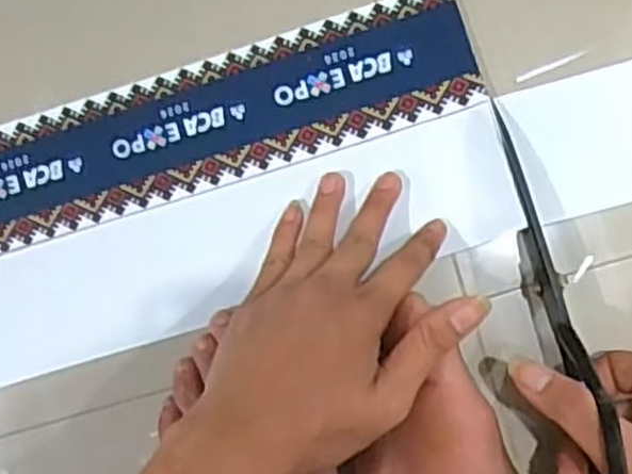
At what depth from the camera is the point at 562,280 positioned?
16.18 inches

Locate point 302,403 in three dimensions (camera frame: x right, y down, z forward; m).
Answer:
(-0.006, 0.073, 0.344)

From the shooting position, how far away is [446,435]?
371mm

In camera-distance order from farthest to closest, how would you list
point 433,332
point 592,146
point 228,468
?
point 592,146 → point 433,332 → point 228,468

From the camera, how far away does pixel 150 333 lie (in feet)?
1.462

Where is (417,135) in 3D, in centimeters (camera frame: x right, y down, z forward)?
(5.7, -5.7, 44.4)

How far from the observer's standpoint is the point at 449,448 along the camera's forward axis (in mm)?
370

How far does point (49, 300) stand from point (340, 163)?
187mm

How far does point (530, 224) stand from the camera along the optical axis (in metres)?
0.413

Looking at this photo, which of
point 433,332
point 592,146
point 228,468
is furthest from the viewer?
point 592,146

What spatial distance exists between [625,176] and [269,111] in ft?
0.651

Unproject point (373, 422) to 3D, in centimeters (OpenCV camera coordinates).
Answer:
(2.6, 8.4, 35.5)

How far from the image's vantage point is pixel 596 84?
43.2 centimetres

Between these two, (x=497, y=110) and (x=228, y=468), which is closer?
(x=228, y=468)

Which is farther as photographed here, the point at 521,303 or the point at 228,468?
the point at 521,303

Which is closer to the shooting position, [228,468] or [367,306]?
[228,468]

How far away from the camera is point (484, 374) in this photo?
0.429 meters

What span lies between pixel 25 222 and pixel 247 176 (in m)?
0.134

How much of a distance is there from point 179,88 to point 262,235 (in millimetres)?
100

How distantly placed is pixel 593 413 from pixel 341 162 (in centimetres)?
18.7

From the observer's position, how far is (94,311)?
45.0cm

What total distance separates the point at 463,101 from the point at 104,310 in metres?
0.234

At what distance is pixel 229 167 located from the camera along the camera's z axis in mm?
451
